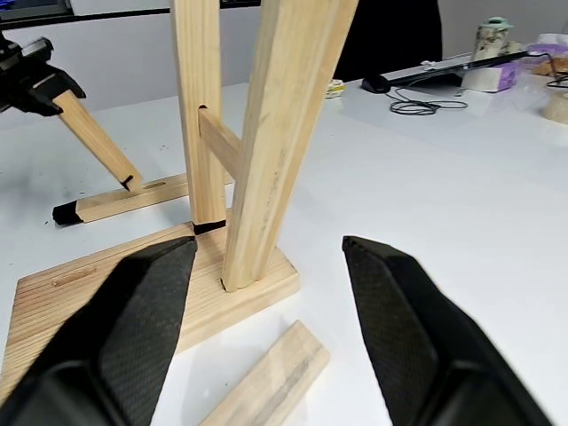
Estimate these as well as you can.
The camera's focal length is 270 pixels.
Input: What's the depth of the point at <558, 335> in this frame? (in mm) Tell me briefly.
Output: Somewhere near 214 mm.
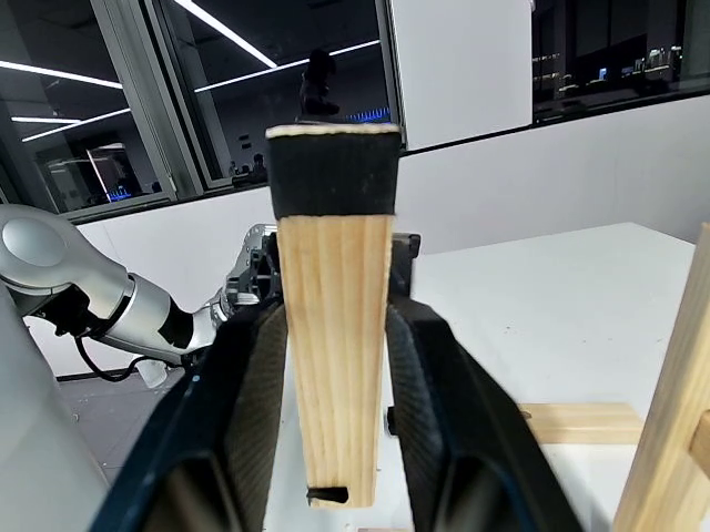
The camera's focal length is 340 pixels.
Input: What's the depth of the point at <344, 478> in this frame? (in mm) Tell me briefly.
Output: Somewhere near 132 mm.
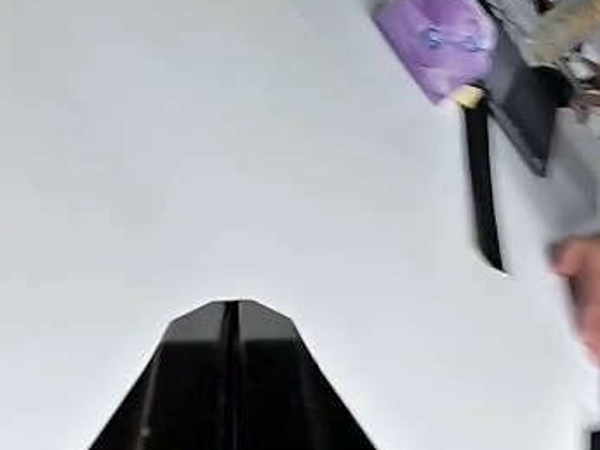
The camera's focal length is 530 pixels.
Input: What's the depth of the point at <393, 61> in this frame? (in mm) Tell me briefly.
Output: Somewhere near 592 mm.
